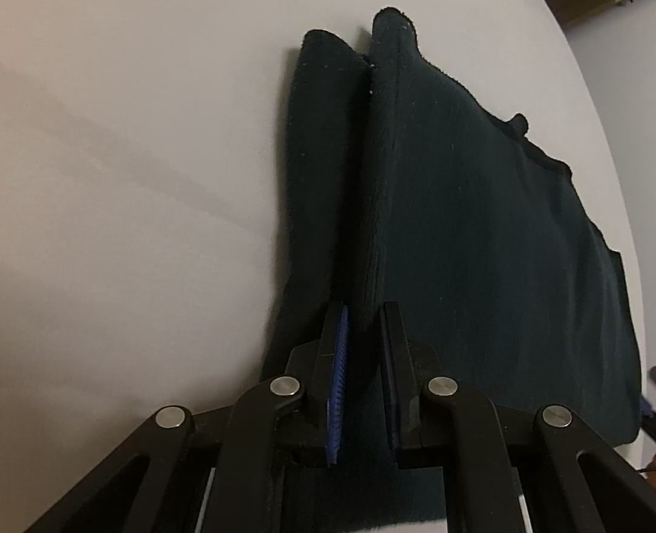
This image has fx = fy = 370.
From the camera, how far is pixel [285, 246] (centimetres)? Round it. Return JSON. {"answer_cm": 12}
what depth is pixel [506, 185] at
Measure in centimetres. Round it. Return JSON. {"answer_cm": 19}
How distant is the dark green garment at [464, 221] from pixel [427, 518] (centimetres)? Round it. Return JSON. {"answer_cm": 13}
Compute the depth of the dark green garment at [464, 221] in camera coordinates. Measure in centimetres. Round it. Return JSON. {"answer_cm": 16}
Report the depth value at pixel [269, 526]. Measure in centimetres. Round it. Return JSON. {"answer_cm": 5}
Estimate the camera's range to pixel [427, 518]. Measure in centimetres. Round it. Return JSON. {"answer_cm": 13}
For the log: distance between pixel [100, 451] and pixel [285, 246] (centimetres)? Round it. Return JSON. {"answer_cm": 8}
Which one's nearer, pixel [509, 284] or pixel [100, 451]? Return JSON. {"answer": "pixel [100, 451]"}
